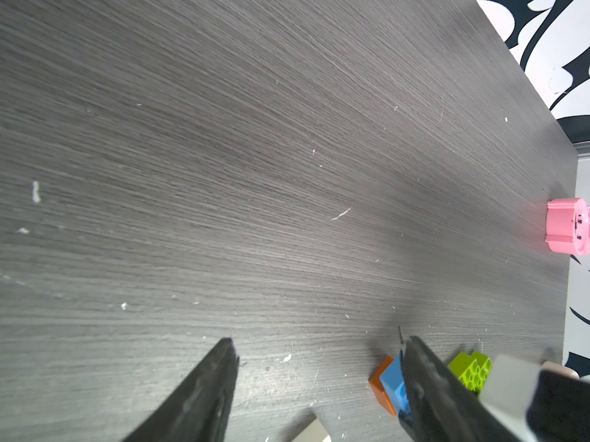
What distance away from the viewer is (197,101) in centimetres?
16.1

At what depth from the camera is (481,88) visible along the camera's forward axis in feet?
1.068

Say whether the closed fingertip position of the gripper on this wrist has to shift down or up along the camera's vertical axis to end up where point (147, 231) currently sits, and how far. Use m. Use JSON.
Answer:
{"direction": "up", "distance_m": 0.042}

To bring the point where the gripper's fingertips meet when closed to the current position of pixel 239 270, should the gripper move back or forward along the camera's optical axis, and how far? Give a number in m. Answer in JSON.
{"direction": "forward", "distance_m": 0.080}

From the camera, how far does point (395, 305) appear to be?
0.249 metres

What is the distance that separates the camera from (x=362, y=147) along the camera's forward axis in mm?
225

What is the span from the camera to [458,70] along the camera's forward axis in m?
0.298

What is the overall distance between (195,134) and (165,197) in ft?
0.135

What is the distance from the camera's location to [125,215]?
14.6cm

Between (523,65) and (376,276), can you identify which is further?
(523,65)

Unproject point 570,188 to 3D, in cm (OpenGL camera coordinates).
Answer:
(63.8, 7.0, -51.9)

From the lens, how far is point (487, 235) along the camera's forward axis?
0.337 meters

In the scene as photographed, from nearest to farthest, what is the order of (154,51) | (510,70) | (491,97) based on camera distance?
(154,51) → (491,97) → (510,70)

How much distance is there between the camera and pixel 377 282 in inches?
9.34

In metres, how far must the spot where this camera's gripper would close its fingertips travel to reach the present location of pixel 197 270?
0.099

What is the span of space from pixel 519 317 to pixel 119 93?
581mm

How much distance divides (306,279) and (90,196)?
144 mm

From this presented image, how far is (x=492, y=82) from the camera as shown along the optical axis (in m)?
0.340

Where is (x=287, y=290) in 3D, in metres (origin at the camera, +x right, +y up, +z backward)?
(-0.004, -0.050, -0.193)

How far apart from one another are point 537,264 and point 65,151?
2.113 feet

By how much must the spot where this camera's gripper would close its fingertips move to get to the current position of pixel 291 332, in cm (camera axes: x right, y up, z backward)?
(-1.0, -3.3, -10.0)

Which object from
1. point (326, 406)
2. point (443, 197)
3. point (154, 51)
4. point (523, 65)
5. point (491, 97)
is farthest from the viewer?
point (523, 65)

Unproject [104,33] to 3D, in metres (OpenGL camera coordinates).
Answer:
(-0.102, 0.095, -0.139)

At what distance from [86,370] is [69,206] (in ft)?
0.264

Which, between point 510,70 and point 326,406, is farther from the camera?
point 510,70

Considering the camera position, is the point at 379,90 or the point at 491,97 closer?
the point at 379,90

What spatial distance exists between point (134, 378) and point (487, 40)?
1.744 feet
